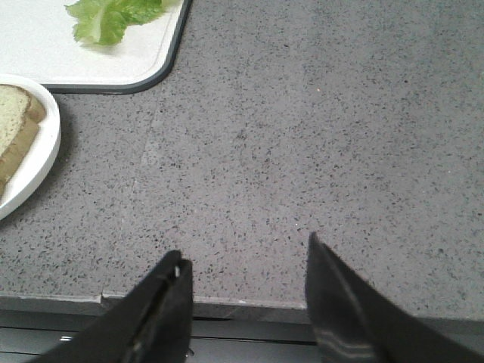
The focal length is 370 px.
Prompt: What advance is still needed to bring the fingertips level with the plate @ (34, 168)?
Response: Around 8 inches to go.

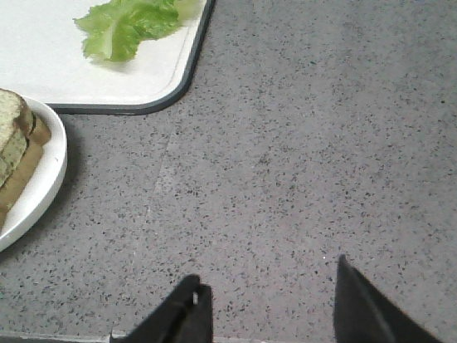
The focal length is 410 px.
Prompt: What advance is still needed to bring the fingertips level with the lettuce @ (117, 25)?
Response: Around 14 inches to go.

